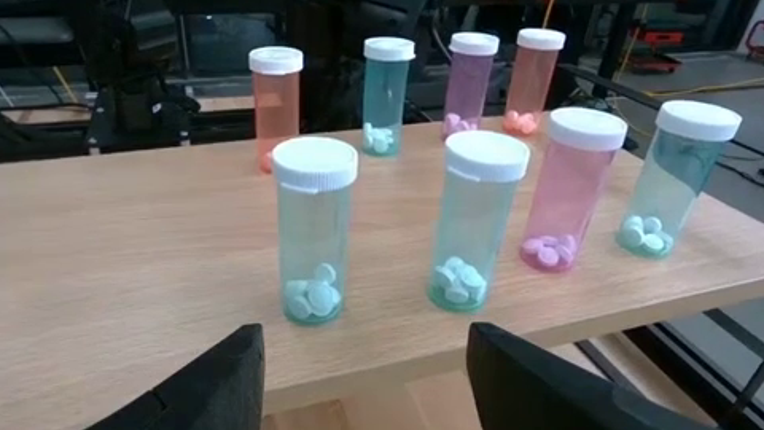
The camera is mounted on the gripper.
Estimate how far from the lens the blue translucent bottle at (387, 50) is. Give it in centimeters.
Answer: The camera is 27.2 centimeters from the blue translucent bottle at (387, 50).
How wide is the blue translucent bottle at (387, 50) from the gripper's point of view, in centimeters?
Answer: That'd be about 2.3 centimeters.
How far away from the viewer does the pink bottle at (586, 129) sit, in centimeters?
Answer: It's roughly 18.3 centimeters from the lens.
